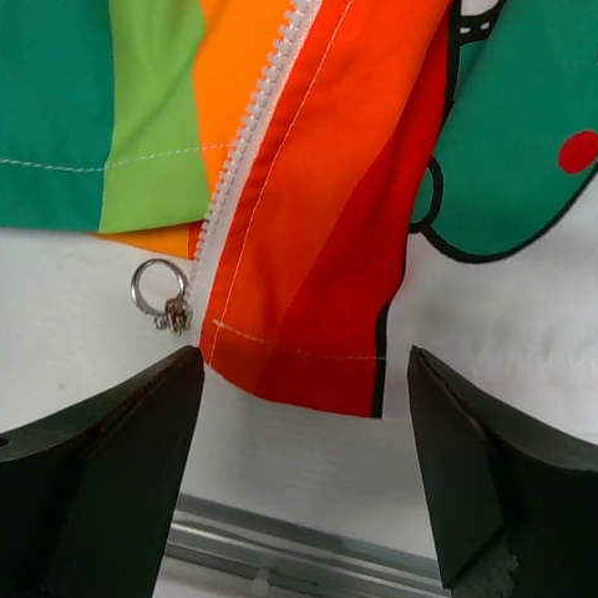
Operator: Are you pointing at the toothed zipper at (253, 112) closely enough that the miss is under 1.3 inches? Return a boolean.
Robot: false
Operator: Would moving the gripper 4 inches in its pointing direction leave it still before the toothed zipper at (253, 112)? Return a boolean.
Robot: false
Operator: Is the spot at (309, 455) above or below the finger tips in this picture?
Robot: below
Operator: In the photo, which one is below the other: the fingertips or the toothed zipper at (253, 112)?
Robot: the fingertips
